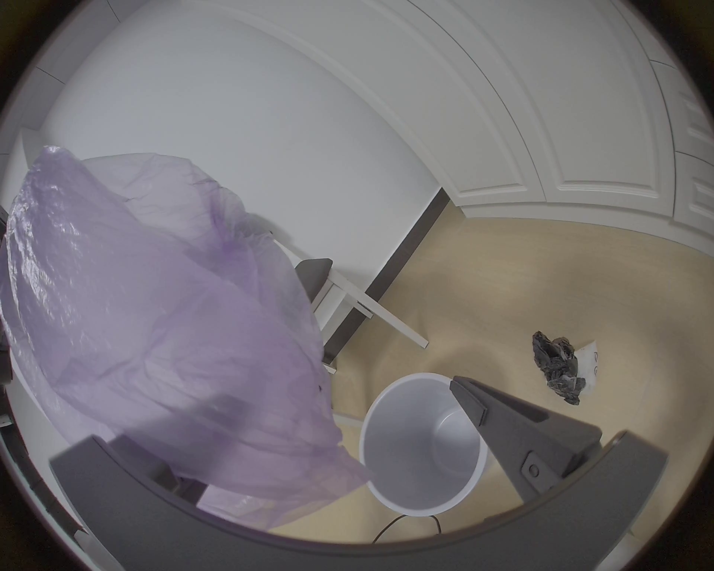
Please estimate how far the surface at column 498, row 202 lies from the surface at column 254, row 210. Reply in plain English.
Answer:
Measured point to point, the surface at column 498, row 202 and the surface at column 254, row 210 are 93.0 centimetres apart.
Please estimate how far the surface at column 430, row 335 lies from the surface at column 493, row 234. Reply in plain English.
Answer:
Measured point to point, the surface at column 430, row 335 and the surface at column 493, row 234 are 45.7 centimetres apart.
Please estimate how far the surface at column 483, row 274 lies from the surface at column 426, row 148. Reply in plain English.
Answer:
Measured point to point, the surface at column 483, row 274 and the surface at column 426, row 148 are 49.2 centimetres apart.
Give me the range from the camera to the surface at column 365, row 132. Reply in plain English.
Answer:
The camera sees the surface at column 365, row 132 at a depth of 74.5 centimetres.
